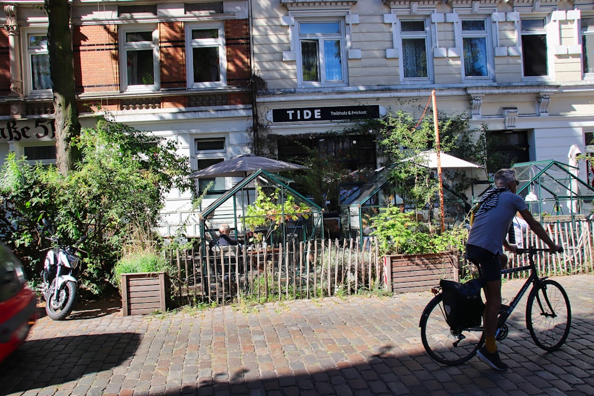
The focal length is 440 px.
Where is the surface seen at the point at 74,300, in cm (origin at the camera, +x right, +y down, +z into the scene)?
(-315, 145, 624)

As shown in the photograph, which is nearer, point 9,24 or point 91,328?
point 91,328

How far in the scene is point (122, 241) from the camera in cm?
717

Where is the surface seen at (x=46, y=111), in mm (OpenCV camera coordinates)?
(-7184, -2483, 12625)

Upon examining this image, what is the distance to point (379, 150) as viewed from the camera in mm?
12820

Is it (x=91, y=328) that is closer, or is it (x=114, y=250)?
(x=91, y=328)

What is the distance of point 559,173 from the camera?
11.3 m

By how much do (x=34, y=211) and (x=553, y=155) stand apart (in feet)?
44.7

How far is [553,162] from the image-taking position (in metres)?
9.28

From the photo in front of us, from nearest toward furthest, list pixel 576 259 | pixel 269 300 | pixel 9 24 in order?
pixel 269 300 < pixel 576 259 < pixel 9 24

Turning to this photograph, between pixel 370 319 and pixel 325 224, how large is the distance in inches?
232

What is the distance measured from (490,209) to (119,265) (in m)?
5.28

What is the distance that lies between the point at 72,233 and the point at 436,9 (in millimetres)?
11693

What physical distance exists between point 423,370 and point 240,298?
10.5 ft

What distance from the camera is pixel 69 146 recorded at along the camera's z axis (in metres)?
8.41

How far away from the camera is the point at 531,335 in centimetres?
450

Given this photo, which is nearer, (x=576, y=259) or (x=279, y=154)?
(x=576, y=259)

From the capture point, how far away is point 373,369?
4.22 m

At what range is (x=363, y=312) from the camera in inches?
239

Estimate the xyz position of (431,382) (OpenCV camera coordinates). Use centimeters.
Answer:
(120, 165, 393)

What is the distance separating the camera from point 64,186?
23.1 ft

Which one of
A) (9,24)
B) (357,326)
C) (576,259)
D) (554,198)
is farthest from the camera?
(9,24)

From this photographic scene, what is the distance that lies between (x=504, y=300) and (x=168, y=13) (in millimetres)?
11870
